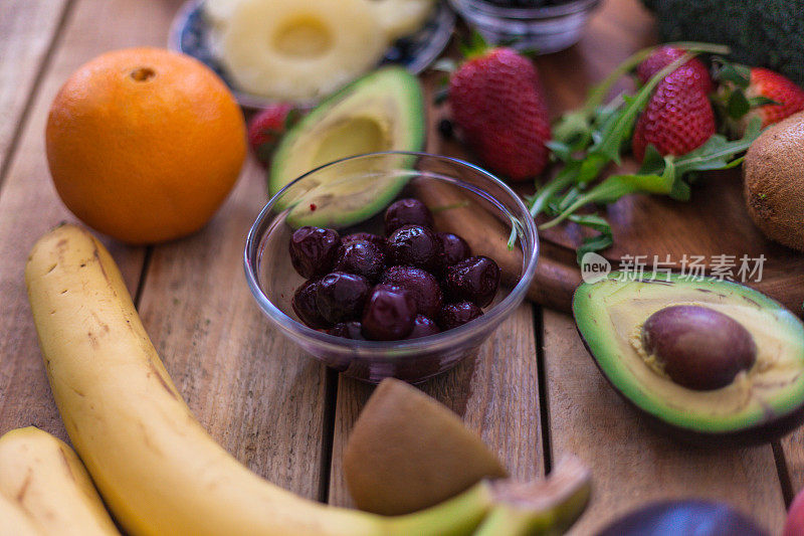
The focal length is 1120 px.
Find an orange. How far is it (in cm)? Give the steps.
Position in the image: (144, 145)
Opposite edges: (47, 143), (244, 147)
Size in the image = √((244 − 47)² + (147 − 143)²) = 197 px
Real size ≈ 7.8 cm
Depth = focal length × real size ÷ size in the image = 1120 × 7.8 ÷ 197 = 44.3 cm
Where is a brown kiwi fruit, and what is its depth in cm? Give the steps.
Position in the image: (412, 453)
Opposite edges: (346, 447), (498, 461)
Size in the image = √((498 − 346)² + (461 − 447)²) = 153 px
Real size ≈ 4.8 cm
Depth = focal length × real size ÷ size in the image = 1120 × 4.8 ÷ 153 = 35.1 cm
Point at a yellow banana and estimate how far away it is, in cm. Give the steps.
Position in the image: (158, 418)
Opposite edges: (25, 278), (467, 531)
Size in the image = √((467 − 25)² + (531 − 278)²) = 509 px
Real size ≈ 16.8 cm
Depth = focal length × real size ÷ size in the image = 1120 × 16.8 ÷ 509 = 37.0 cm
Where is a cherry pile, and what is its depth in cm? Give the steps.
Position in the image: (390, 278)
Opposite edges: (302, 276), (498, 278)
Size in the image = √((498 − 302)² + (278 − 276)²) = 196 px
Real size ≈ 7.0 cm
Depth = focal length × real size ÷ size in the image = 1120 × 7.0 ÷ 196 = 40.0 cm
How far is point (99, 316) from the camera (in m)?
0.405
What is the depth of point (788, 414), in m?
0.357
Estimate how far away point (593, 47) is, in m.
0.570
